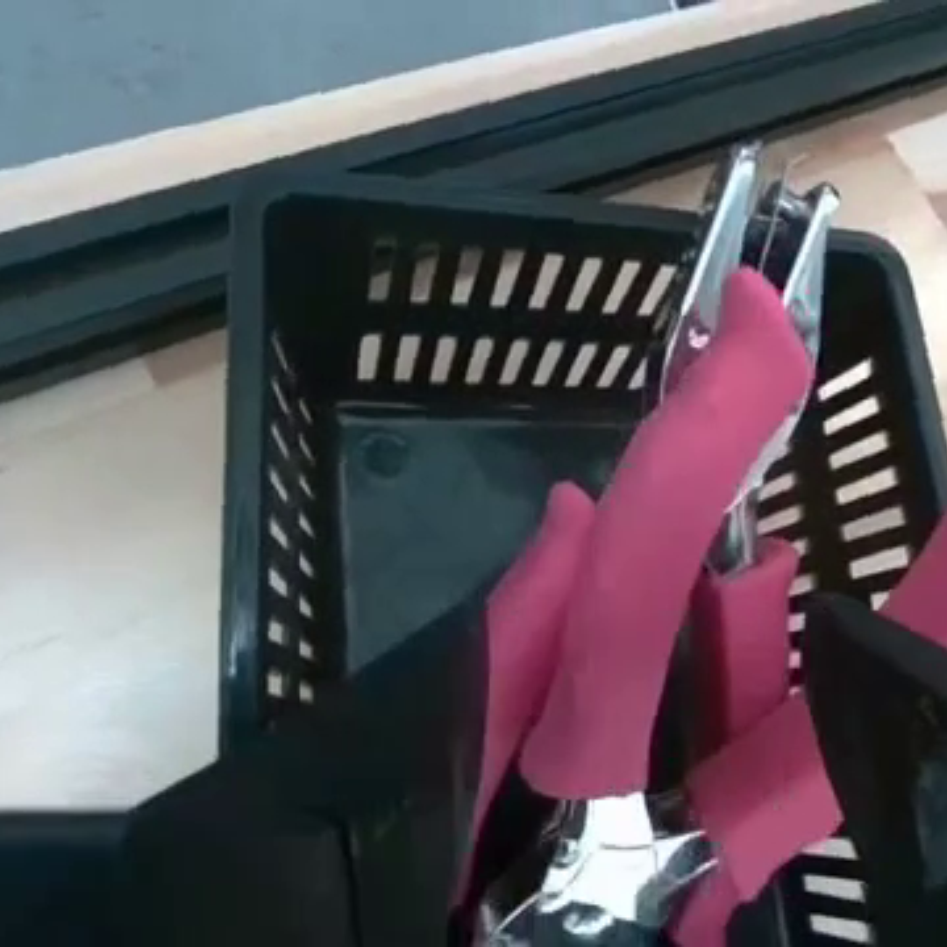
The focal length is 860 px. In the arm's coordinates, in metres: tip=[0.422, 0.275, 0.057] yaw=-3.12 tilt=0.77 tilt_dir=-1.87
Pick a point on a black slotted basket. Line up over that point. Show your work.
Black slotted basket: pixel (448, 311)
Spot straight below the gripper: (649, 636)
Offset right in the image ~ -0.026 m
Offset up in the image ~ 0.062 m
Image right, in the arm's axes = (cos(yaw), sin(yaw)) = (cos(-3.12), sin(-3.12)) = (-1.000, -0.022)
Image up, in the arm's axes = (-sin(yaw), cos(yaw)) = (0.022, -1.000)
Move = offset right * image right + offset up * image up = -0.026 * (-1.000, -0.022) + 0.062 * (0.022, -1.000) = (0.027, -0.061) m
Goal = tip + move = (0.422, 0.275) + (0.027, -0.061) = (0.449, 0.214) m
Distance to move = sqrt(0.027**2 + (-0.061)**2) = 0.067 m
Lined up before moving (within 0.02 m)? 0.067 >= 0.02, so no
